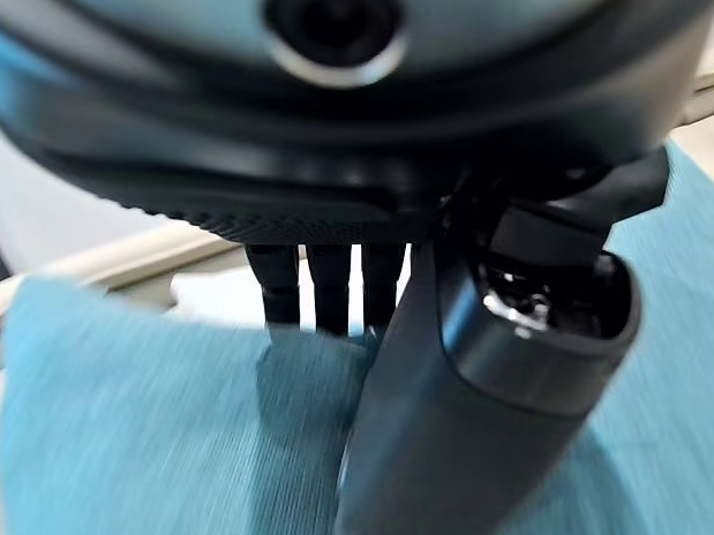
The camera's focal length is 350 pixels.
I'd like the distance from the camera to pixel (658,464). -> 10.5 centimetres
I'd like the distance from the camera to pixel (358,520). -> 8.2 centimetres
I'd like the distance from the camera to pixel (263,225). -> 7.8 centimetres
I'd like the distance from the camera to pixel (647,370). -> 12.2 centimetres
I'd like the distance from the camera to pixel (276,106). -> 5.3 centimetres
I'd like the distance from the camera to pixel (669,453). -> 10.6 centimetres
